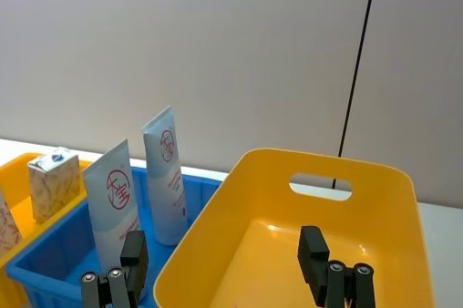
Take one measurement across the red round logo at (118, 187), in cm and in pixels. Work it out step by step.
True size ≈ 3.5 cm
Edges: (118, 170), (118, 209)
Apparent size = 209 − 170 = 39 px
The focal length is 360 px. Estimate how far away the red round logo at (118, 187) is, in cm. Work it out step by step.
Distance = focal length × true size ÷ apparent size = 360 × 3.5 ÷ 39 = 32.3 cm
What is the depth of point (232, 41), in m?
0.51
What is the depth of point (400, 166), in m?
0.53
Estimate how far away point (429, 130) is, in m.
0.49
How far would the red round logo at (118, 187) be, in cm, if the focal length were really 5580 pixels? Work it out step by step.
Distance = focal length × true size ÷ apparent size = 5580 × 3.5 ÷ 39 = 500.8 cm
